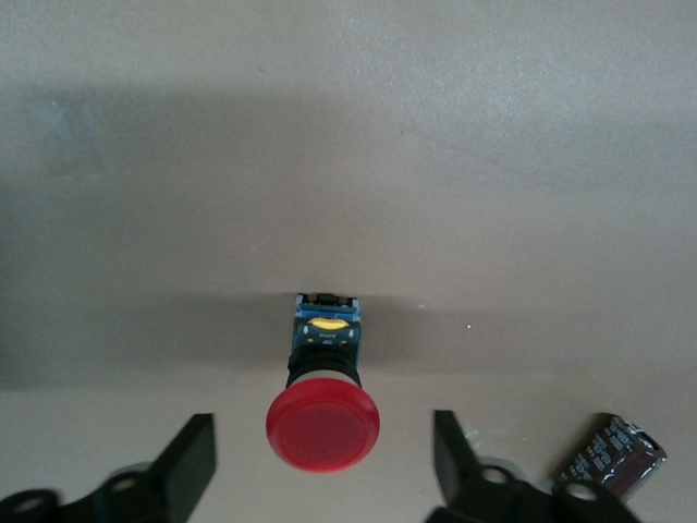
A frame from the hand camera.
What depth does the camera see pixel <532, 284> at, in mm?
209 mm
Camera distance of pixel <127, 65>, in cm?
16.4 cm
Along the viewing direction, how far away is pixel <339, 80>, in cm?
17.1 cm
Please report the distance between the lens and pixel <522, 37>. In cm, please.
16.9 cm
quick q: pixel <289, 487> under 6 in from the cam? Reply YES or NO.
NO
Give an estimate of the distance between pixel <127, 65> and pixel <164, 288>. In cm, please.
9.5 cm
